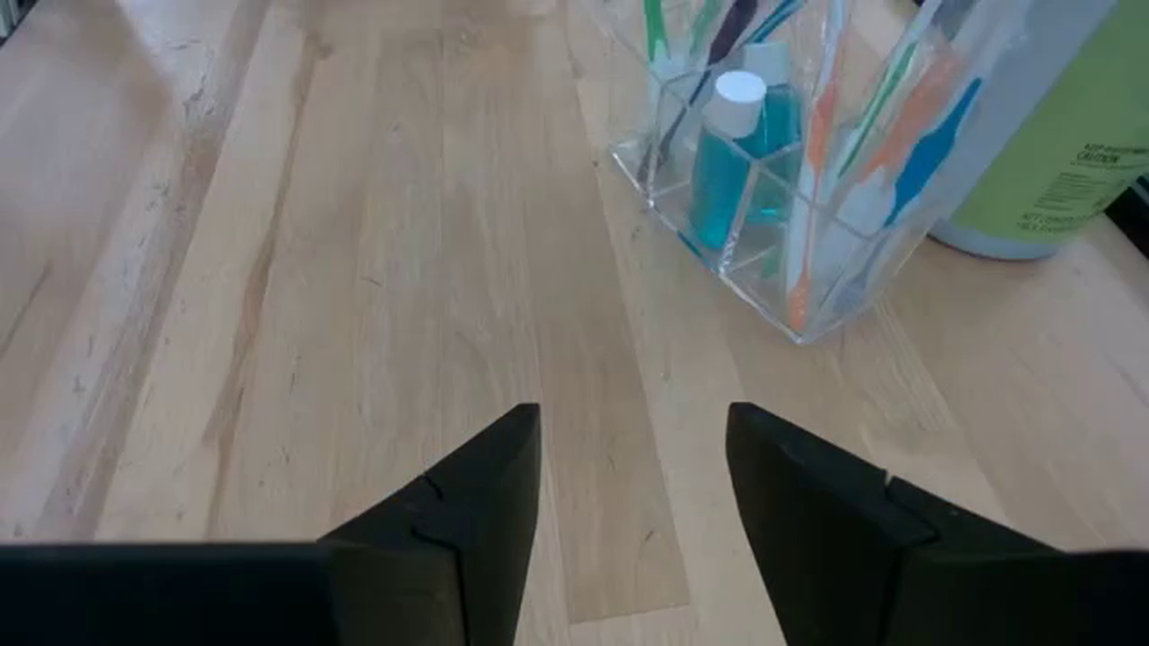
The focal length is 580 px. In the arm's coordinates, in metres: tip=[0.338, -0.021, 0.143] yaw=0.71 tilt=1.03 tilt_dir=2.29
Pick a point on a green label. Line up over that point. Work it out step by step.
Green label: at (1070, 160)
Going straight down, the gripper lands at: (611, 607)
Gap right in the image ≈ 0.215 m
Gap up in the image ≈ 0.173 m
Image right, in the arm's axes = (cos(yaw), sin(yaw)) = (cos(0.71), sin(0.71)) = (0.758, 0.652)
Image up, in the arm's axes = (-sin(yaw), cos(yaw)) = (-0.652, 0.758)
Move = gap right * image right + gap up * image up = 0.215 * (0.758, 0.652) + 0.173 * (-0.652, 0.758) = (0.050, 0.271) m
Goal = tip + move = (0.338, -0.021) + (0.050, 0.271) = (0.388, 0.250) m
Distance to move = sqrt(0.050^2 + 0.271^2) = 0.276 m
Lined up to begin with (within 0.02 m)? 0.276 >= 0.02, so no
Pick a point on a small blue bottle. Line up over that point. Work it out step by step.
Small blue bottle: at (731, 110)
Going straight down, the gripper lands at: (611, 607)
Gap right in the image ≈ 0.055 m
Gap up in the image ≈ 0.182 m
Image right, in the arm's axes = (cos(yaw), sin(yaw)) = (cos(0.71), sin(0.71)) = (0.758, 0.652)
Image up, in the arm's axes = (-sin(yaw), cos(yaw)) = (-0.652, 0.758)
Move = gap right * image right + gap up * image up = 0.055 * (0.758, 0.652) + 0.182 * (-0.652, 0.758) = (-0.077, 0.174) m
Goal = tip + move = (0.338, -0.021) + (-0.077, 0.174) = (0.261, 0.153) m
Distance to move = sqrt((-0.077)^2 + 0.174^2) = 0.190 m
Lined up to begin with (within 0.02 m)? 0.190 >= 0.02, so no
